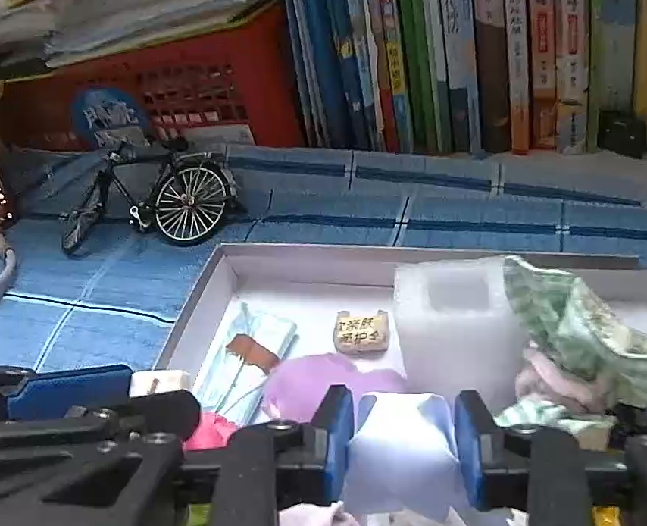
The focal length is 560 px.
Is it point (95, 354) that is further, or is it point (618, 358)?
point (95, 354)

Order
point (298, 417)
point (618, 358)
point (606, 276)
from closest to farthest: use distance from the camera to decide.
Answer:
1. point (618, 358)
2. point (298, 417)
3. point (606, 276)

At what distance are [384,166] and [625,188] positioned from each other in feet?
0.578

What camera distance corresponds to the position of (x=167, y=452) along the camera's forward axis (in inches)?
3.43

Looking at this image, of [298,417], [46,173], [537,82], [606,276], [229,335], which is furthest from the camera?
[46,173]

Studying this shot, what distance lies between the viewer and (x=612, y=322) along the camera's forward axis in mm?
189

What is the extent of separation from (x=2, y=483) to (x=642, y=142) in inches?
17.66

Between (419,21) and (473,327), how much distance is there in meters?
0.240

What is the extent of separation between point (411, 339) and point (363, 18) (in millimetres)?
230

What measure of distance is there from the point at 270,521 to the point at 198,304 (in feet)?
0.909

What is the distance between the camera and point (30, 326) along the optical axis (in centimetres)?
39.4

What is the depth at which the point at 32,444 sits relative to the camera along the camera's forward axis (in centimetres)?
11.8

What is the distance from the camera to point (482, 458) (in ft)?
0.302

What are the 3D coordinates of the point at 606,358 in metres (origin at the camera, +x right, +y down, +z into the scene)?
(0.102, 0.035, 0.184)

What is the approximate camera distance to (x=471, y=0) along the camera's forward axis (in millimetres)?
347

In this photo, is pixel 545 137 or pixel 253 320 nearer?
pixel 253 320

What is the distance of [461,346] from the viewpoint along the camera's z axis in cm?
24.5

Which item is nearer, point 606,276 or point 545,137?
point 606,276

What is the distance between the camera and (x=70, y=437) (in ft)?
0.418

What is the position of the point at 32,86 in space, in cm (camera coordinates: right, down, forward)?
(-29.4, -17.2, 48.7)

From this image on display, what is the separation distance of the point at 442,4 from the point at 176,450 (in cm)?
35.9

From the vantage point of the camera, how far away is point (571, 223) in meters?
0.348

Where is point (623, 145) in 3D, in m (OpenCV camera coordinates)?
(0.234, -0.095, 0.394)
